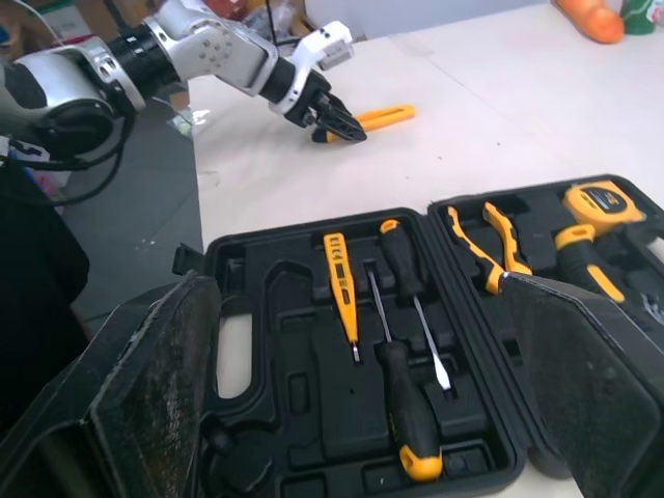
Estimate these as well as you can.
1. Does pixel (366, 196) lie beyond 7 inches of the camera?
yes
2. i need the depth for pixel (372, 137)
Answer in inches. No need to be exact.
approx. 20 inches
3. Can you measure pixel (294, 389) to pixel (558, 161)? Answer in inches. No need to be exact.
approx. 14 inches
